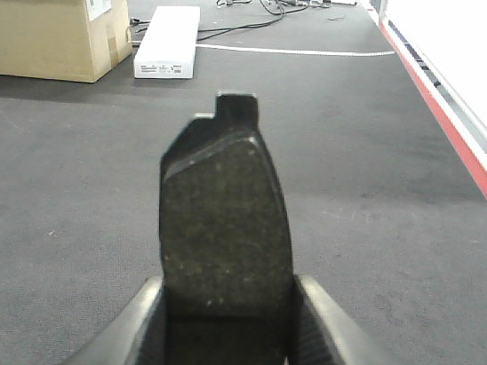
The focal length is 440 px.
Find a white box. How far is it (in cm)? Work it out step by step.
Pixel: (164, 55)
Edge pixels: (142, 41), (194, 42)
Apparent size = sqrt((194 - 142)^2 + (42 - 41)^2) = 52 px
Physical size ≈ 13.6 cm
Distance = focal length * physical size / apparent size = 440 * 13.6 / 52 = 115.1 cm
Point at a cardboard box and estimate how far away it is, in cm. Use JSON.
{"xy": [74, 40], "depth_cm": 98.0}
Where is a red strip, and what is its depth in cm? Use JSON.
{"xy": [481, 173], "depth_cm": 72.9}
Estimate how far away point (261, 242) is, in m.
0.116
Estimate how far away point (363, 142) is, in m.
0.815
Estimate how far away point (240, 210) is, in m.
0.114
